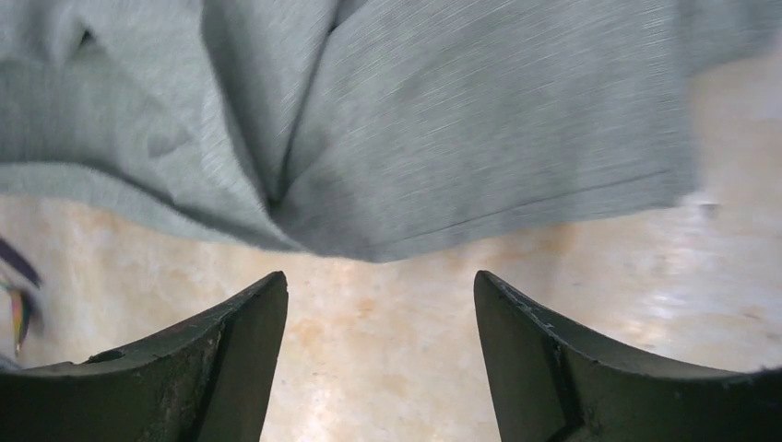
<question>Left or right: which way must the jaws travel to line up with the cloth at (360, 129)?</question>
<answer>left</answer>
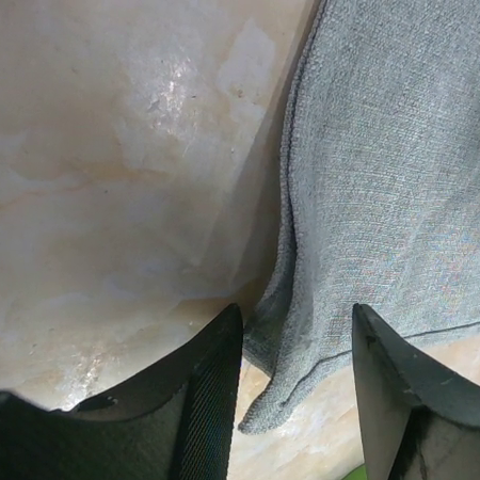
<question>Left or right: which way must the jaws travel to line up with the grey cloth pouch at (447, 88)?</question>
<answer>right</answer>
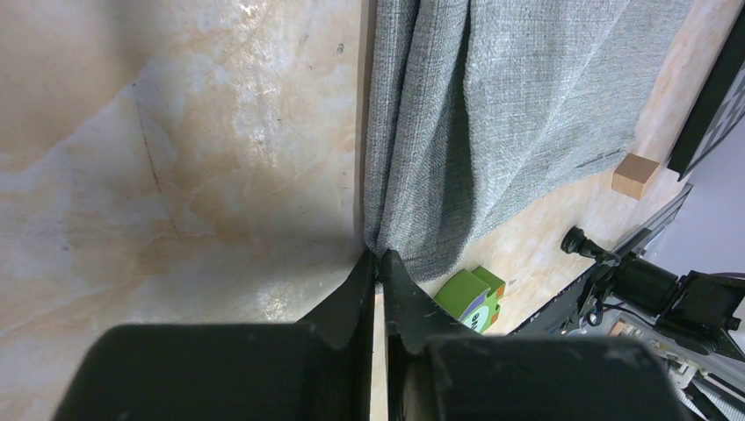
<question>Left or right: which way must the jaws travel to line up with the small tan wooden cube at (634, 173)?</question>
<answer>right</answer>
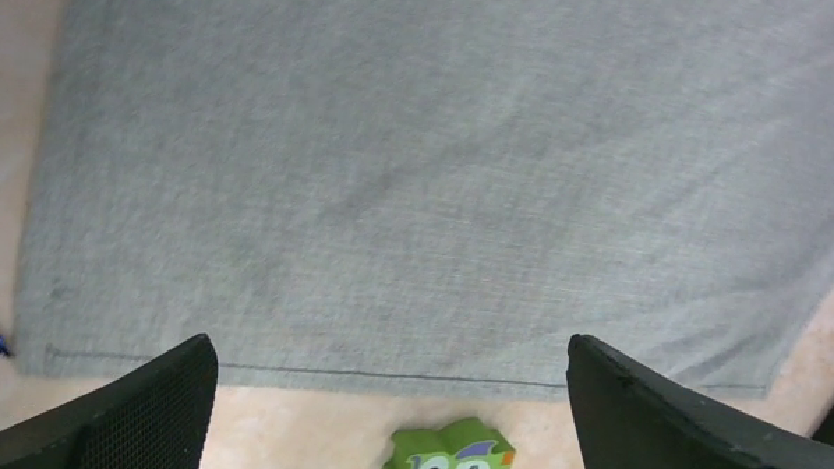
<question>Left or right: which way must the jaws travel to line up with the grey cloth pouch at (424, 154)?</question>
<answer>right</answer>
